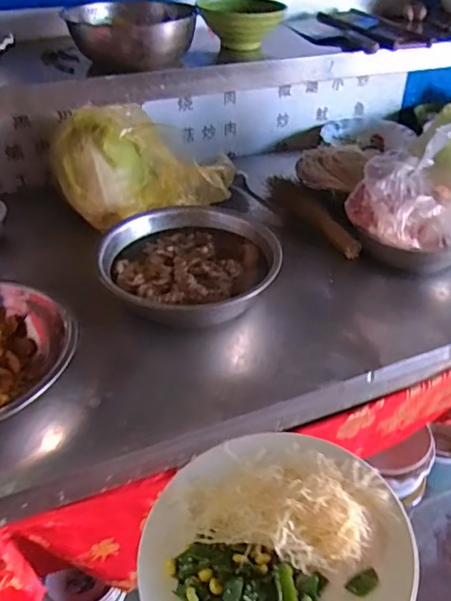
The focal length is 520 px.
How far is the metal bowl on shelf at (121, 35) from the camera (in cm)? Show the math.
Edge pixels: (61, 15), (197, 15)
Real size ≈ 24.6 cm
Size in pixels = 197 - 61 = 136 px
Depth = focal length · real size / size in pixels = 520 · 24.6 / 136 = 94.1 cm
